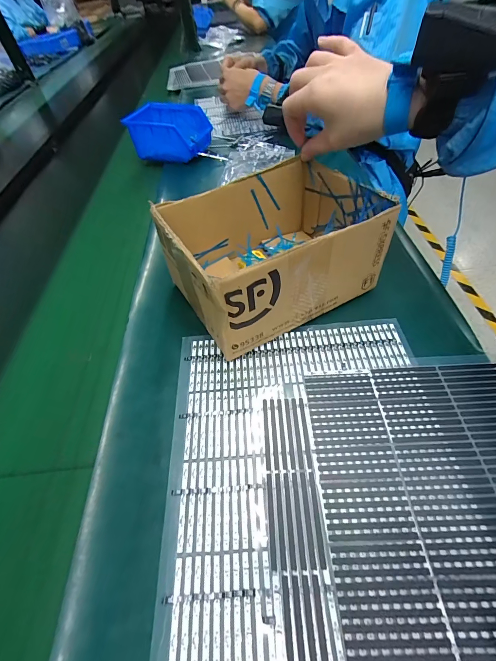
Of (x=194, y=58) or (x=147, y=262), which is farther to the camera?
(x=194, y=58)

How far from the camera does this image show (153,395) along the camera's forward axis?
0.969ft

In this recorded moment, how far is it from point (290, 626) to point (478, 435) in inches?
7.63

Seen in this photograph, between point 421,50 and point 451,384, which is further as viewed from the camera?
point 451,384

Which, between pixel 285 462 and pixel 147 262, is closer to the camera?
pixel 285 462

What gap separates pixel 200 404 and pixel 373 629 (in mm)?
190

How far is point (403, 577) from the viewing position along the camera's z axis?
19.9 centimetres

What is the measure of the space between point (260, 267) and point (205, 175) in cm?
49.7

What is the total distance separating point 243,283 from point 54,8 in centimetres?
279.8

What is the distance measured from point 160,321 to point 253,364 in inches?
4.88

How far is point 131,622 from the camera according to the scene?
19.6cm

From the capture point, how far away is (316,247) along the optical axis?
0.265m

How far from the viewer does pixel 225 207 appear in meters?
0.364

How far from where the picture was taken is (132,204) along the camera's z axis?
68.7 cm

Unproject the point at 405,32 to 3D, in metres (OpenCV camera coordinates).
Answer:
(0.273, -0.515, 0.543)

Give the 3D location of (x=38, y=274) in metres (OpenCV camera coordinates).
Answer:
(-0.540, -0.144, 0.811)

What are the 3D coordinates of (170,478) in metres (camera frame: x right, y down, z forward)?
(-0.061, 0.117, 0.249)

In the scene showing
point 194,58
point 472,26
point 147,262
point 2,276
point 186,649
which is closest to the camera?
point 186,649

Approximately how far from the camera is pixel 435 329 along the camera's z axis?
325 mm

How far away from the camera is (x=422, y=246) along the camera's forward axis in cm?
147.1

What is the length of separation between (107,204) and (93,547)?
68.1 centimetres

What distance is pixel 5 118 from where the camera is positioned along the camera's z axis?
1285 mm

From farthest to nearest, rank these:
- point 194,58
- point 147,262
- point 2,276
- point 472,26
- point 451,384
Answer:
point 194,58, point 2,276, point 147,262, point 451,384, point 472,26
